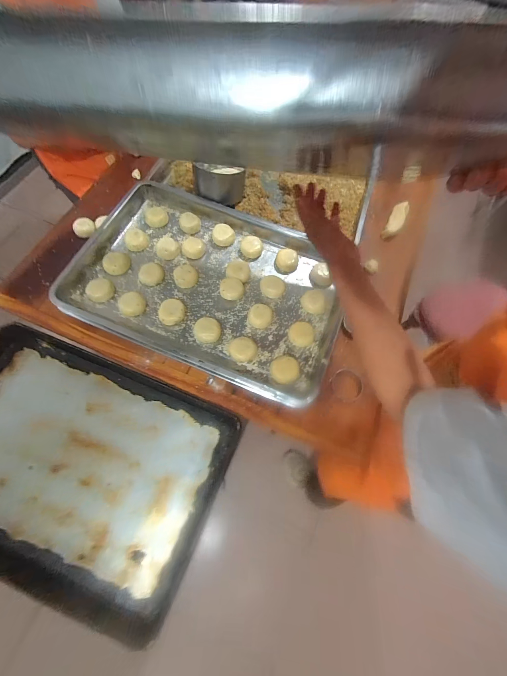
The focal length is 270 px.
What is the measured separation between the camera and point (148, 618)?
481mm

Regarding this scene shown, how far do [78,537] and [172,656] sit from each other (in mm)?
1245

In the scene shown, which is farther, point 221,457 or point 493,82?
point 221,457

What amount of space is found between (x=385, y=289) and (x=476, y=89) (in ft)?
2.278

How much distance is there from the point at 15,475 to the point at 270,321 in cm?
63.7

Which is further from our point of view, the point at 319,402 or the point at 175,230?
the point at 175,230

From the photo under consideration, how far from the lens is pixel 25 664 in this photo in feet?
3.528

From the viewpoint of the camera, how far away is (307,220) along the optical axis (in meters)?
0.372

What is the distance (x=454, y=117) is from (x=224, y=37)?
138mm

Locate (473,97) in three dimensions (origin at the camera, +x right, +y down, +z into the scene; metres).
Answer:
(0.123, -0.134, 0.148)

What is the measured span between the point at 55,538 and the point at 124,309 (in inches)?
18.69

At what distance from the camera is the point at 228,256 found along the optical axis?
26.60 inches

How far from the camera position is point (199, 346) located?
574 mm

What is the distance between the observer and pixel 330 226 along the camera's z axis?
372mm

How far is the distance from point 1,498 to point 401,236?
3.721ft

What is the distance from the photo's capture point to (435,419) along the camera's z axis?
0.746ft

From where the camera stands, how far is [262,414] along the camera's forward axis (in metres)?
0.559

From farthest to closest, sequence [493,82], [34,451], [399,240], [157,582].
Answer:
1. [399,240]
2. [34,451]
3. [157,582]
4. [493,82]

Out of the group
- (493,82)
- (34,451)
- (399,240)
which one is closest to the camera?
(493,82)

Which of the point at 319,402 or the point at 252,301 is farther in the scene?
the point at 252,301

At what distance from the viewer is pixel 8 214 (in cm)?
159.6

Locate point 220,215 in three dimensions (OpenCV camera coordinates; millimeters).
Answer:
(-88, -326, 702)

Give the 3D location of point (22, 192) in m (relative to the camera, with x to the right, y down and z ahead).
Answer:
(-1.420, -0.894, 1.627)
